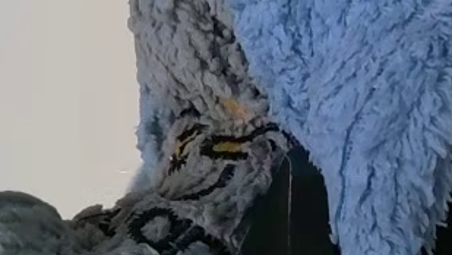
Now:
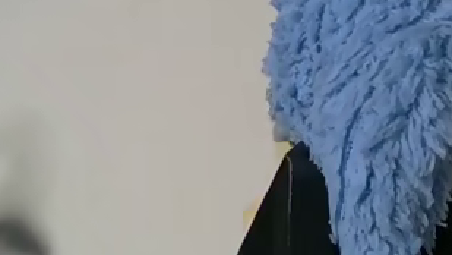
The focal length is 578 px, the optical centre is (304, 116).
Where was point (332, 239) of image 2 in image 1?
on the gripper
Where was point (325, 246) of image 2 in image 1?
on the gripper
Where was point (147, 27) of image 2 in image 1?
out of view
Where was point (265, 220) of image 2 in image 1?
on the gripper
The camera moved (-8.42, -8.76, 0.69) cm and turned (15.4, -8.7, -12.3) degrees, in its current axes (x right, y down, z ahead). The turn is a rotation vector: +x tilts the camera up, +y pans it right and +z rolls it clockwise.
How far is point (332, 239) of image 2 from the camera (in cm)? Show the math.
In image 1: it moves with the camera, so can't triangulate
Depth ≈ 8.4 cm
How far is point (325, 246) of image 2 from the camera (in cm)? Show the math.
In image 1: it moves with the camera, so can't triangulate
Depth ≈ 8.4 cm
